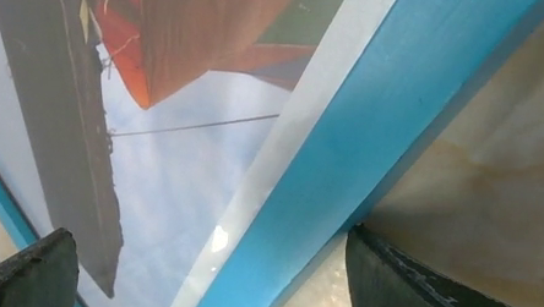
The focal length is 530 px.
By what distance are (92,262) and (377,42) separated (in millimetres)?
215

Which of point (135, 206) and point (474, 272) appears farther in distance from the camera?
point (135, 206)

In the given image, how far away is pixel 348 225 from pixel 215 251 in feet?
0.213

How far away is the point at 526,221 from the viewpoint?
0.117 meters

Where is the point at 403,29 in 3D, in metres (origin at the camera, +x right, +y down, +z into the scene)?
(0.027, -0.025, 0.112)

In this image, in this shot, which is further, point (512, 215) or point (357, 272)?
point (357, 272)

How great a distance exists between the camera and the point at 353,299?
0.469 feet

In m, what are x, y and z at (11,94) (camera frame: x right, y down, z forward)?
(-0.146, -0.033, 0.285)

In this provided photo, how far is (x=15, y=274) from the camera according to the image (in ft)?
0.328

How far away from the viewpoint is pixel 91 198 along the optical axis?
25.3cm

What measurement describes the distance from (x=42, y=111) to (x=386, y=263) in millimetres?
207

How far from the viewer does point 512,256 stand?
121 mm

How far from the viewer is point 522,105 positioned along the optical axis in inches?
4.29

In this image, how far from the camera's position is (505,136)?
0.113 m

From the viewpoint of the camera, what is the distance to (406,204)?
13.6cm

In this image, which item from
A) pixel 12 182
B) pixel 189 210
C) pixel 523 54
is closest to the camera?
pixel 523 54

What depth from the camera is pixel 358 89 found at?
0.125m

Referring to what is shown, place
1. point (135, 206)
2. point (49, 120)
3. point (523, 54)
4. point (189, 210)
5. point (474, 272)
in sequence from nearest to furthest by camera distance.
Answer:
1. point (523, 54)
2. point (474, 272)
3. point (189, 210)
4. point (135, 206)
5. point (49, 120)

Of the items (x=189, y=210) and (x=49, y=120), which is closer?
(x=189, y=210)

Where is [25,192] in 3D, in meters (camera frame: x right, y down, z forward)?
(-0.155, 0.025, 0.320)

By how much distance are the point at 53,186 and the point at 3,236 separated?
15.1 centimetres

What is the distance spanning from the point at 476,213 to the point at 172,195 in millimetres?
115
